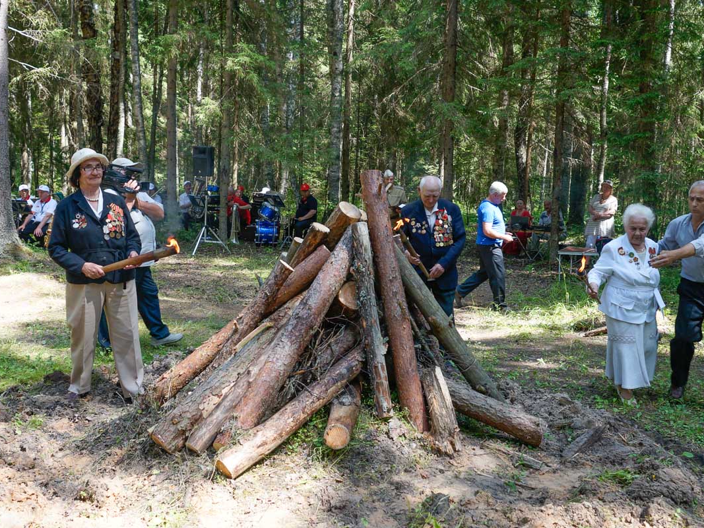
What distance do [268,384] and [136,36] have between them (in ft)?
49.0

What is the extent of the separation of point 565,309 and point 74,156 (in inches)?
302

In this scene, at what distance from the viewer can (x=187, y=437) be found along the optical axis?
3989 millimetres

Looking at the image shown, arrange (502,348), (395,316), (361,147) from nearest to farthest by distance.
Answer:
(395,316) → (502,348) → (361,147)

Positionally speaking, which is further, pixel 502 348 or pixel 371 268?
pixel 502 348

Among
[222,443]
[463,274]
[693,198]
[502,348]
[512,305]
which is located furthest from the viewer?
[463,274]

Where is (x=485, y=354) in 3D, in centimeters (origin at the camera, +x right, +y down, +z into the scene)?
(166, 112, 740)

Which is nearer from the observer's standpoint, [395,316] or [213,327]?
[395,316]

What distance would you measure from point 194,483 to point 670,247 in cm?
484

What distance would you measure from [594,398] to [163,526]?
423cm

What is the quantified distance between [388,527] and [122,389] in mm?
3178

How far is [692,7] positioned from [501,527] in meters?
20.4

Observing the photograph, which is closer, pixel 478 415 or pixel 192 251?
pixel 478 415

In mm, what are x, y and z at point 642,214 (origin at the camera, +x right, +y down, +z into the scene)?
(2703, -456, 5493)

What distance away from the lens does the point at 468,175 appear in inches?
964

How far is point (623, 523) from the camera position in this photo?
3296 millimetres

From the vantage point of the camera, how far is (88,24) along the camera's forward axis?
51.0ft

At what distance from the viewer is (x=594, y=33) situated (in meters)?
14.0

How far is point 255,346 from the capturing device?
15.3 feet

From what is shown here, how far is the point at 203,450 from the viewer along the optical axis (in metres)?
3.88

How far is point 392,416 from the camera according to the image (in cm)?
425

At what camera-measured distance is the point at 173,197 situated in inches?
740

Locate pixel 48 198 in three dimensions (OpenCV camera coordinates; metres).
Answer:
(-7.95, -1.72, 15.84)
